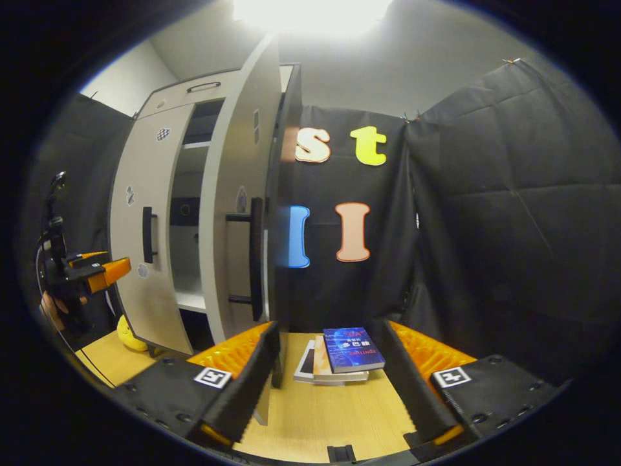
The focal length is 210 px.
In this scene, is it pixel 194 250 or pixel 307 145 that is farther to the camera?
pixel 307 145

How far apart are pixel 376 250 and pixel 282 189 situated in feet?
2.203

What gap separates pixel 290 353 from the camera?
0.702 m

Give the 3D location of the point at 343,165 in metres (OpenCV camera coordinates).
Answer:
(0.158, -0.386, 0.985)

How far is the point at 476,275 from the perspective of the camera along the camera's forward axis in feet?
1.764

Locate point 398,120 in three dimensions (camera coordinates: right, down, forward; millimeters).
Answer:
(506, -771, 996)

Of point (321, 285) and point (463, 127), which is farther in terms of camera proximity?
point (321, 285)

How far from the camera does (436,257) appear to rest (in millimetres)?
774

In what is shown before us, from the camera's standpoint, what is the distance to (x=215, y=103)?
40.5 centimetres

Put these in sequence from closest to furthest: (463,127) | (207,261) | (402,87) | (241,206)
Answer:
1. (207,261)
2. (241,206)
3. (463,127)
4. (402,87)

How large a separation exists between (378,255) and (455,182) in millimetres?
538

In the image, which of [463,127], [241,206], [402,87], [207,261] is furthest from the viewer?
[402,87]

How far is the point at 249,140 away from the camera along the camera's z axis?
245mm

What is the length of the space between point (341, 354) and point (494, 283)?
563mm

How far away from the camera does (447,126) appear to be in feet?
2.120

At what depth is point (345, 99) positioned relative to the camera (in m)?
1.005

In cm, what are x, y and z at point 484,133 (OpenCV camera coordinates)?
(59.1, -41.0, 45.2)

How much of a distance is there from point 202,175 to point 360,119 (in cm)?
90.0

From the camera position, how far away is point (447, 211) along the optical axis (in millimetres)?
704

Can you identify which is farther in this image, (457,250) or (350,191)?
(350,191)

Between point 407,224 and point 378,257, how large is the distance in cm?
23.5

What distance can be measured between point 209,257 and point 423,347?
183 mm

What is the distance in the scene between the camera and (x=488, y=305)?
0.456m
